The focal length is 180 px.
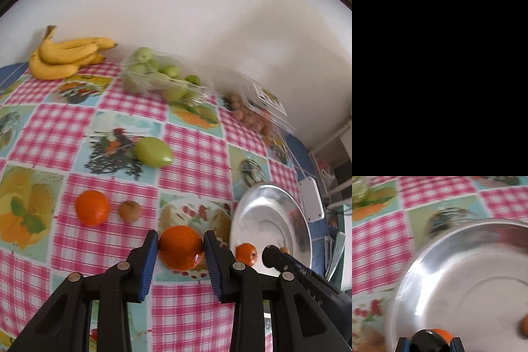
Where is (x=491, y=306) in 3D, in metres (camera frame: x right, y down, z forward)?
(0.057, 0.045, 0.191)

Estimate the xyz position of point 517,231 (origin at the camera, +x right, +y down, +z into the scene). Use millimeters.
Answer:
(93, -43, 207)

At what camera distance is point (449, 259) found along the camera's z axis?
0.702 ft

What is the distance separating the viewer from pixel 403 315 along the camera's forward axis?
174mm

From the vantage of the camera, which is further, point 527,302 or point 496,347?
point 527,302

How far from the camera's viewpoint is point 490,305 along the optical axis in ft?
0.63

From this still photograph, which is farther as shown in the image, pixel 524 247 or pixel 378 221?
pixel 378 221

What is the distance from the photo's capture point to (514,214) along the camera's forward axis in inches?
10.04

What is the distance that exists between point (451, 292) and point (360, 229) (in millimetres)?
186

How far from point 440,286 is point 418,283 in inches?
1.09

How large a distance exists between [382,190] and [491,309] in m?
0.30

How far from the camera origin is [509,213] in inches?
10.10

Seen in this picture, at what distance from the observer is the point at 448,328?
0.18m

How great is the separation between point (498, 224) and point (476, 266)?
0.06 meters

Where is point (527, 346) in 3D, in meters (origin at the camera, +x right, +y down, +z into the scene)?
(0.095, 0.083, 0.163)

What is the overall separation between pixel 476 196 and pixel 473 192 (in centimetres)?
1.2

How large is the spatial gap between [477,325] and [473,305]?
0.02 metres

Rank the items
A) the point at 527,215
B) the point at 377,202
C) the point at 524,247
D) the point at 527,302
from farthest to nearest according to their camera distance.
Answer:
the point at 377,202 > the point at 527,215 > the point at 524,247 > the point at 527,302

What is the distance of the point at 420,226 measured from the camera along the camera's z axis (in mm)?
262

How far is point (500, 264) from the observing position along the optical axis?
0.700 feet

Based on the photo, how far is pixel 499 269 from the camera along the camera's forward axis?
21.1 centimetres

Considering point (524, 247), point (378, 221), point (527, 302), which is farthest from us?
point (378, 221)

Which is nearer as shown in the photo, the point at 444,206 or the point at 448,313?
the point at 448,313
